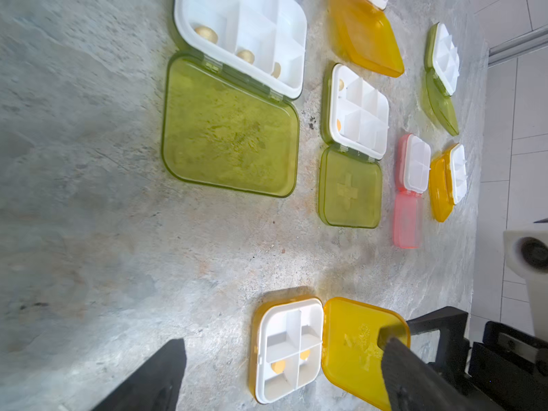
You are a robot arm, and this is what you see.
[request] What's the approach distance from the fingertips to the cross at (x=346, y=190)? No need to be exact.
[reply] 6 inches
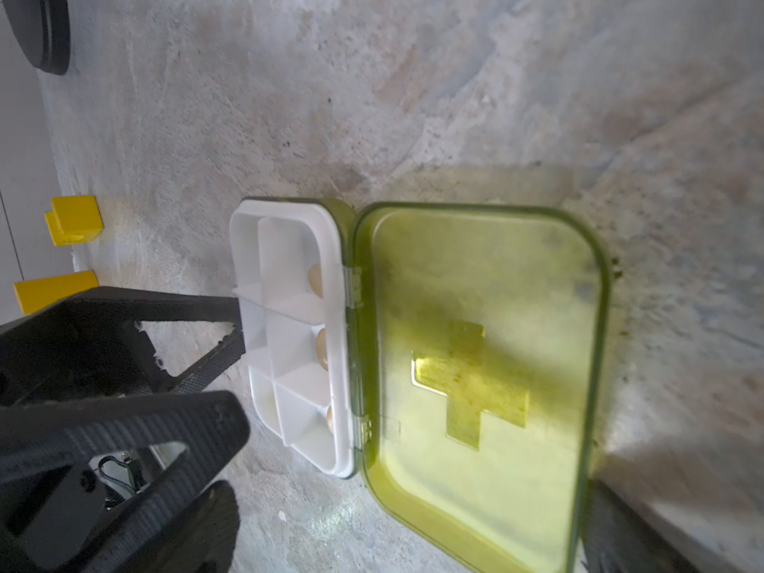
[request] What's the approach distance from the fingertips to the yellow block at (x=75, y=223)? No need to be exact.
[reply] 10 inches
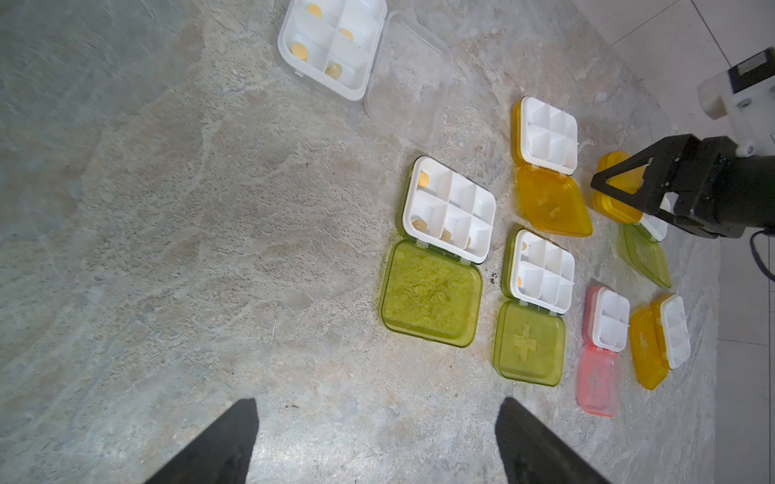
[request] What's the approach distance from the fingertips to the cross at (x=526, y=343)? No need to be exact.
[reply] 6 inches
